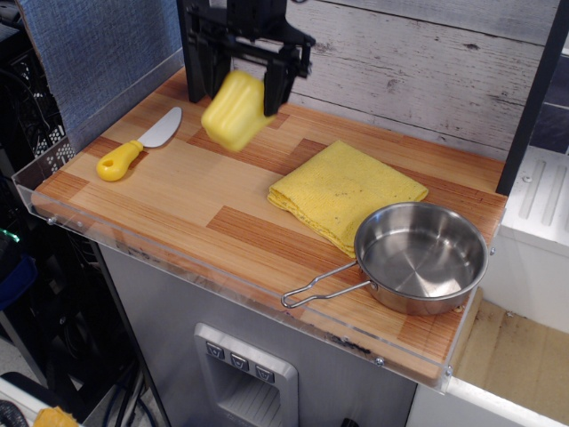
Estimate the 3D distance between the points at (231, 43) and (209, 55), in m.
0.020
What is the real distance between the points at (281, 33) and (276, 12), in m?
0.022
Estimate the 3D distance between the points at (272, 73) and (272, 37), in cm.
2.6
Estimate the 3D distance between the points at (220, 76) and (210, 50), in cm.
3.1
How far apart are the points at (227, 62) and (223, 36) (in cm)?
2.6
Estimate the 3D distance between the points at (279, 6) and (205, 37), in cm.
6.1
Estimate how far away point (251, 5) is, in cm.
38.0
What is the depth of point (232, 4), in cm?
38.6
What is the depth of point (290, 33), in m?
0.397
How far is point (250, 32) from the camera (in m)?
0.392
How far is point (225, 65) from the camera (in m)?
0.443
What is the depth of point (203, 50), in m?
0.417
